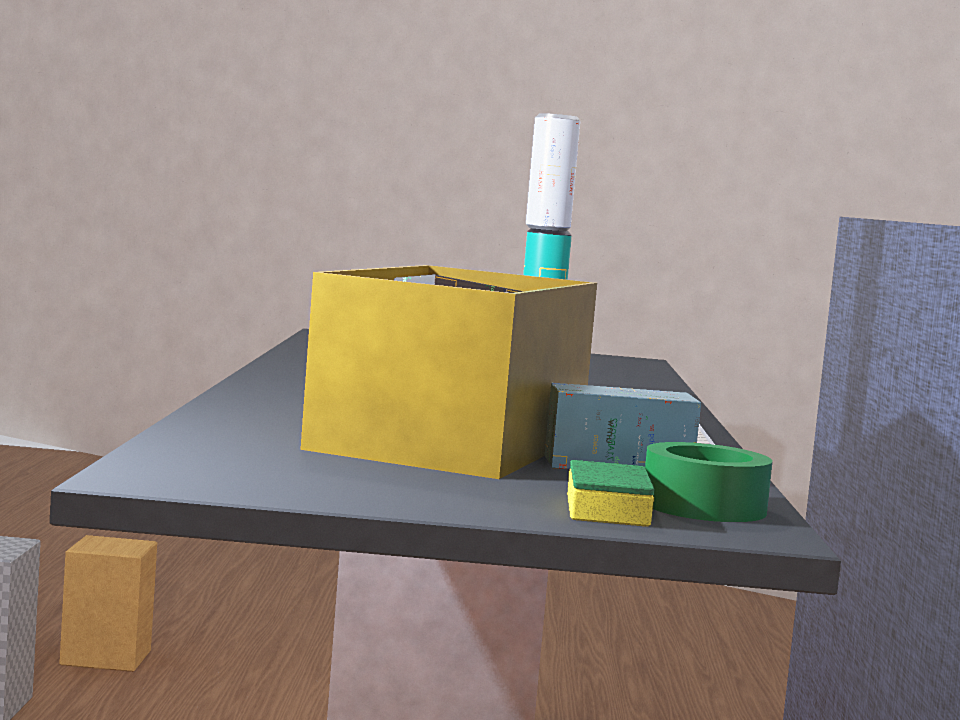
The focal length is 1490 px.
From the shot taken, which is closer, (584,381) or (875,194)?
(584,381)

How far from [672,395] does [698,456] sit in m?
0.136

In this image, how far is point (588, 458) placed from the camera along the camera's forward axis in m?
1.434

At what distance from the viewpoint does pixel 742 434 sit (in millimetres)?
4678

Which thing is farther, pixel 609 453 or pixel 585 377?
pixel 585 377

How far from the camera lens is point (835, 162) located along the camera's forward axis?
4488 millimetres

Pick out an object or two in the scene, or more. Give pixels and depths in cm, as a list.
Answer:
- sponge (610,493): 120.8 cm

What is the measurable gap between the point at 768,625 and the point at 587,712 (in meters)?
1.042

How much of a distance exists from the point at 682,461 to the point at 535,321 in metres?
0.228

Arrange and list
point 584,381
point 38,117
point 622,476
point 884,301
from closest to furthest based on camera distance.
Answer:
point 622,476 < point 584,381 < point 884,301 < point 38,117

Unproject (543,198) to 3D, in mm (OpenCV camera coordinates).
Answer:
(74, -188, 1733)

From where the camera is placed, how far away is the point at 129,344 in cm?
583.7

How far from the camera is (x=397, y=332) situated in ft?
4.516

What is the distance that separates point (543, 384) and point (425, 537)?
13.25 inches

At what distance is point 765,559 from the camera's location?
115.8 centimetres

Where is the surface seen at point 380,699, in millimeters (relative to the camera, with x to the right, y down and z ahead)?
(-194, 661, 2894)

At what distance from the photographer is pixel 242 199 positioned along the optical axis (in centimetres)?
553.6

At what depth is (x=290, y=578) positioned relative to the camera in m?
4.391
